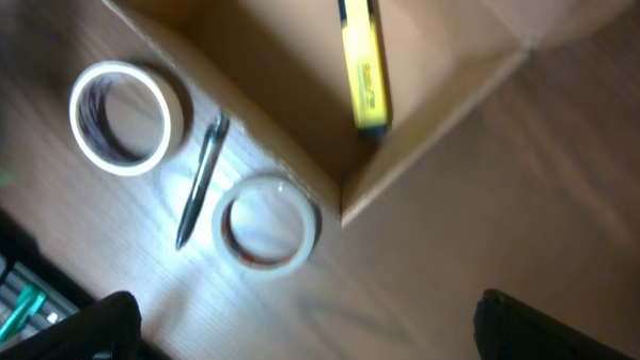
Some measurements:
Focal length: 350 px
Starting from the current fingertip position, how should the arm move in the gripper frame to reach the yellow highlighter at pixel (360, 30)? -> Right: 40 mm, then up: 73 mm, then forward: 202 mm.
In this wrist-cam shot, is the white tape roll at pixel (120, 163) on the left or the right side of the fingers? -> Left.
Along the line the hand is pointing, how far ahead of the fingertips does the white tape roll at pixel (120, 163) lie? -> Approximately 213 mm.
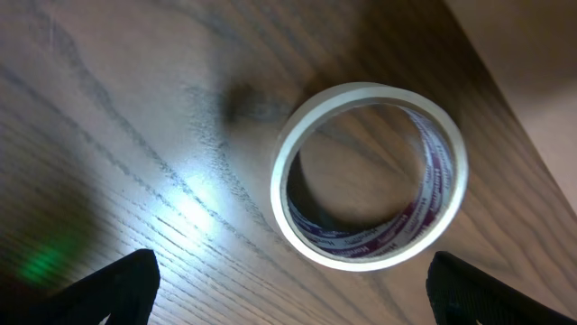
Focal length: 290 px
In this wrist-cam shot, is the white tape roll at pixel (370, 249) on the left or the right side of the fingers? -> Right.
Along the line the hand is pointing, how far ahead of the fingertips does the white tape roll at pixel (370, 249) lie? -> Approximately 45 mm.
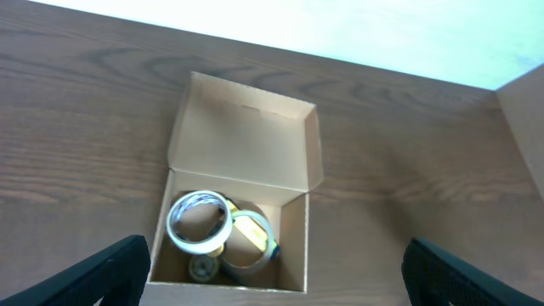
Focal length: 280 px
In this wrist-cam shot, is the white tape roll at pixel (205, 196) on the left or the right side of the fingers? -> Left.
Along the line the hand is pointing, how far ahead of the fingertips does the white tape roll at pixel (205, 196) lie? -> Approximately 277 mm.
